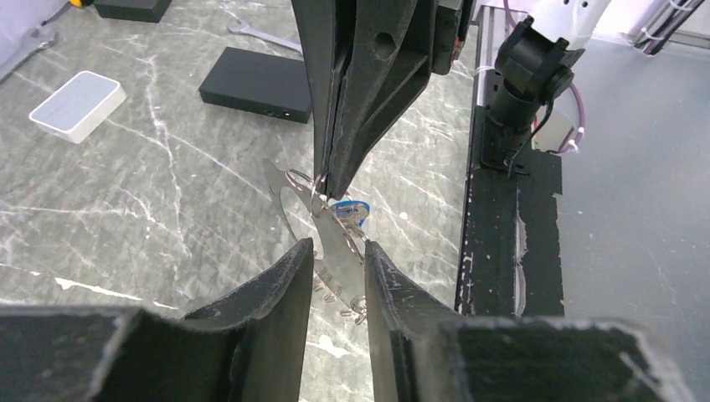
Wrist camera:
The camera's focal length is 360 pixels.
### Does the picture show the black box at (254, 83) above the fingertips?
Yes.

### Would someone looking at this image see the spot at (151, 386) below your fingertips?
Yes.

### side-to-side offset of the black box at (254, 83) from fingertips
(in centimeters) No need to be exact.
The lateral shift required before the jaws line up with the black box at (254, 83) is 14cm left.

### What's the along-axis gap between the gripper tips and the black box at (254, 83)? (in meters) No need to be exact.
The along-axis distance from the fingertips to the black box at (254, 83) works out to 0.38m.

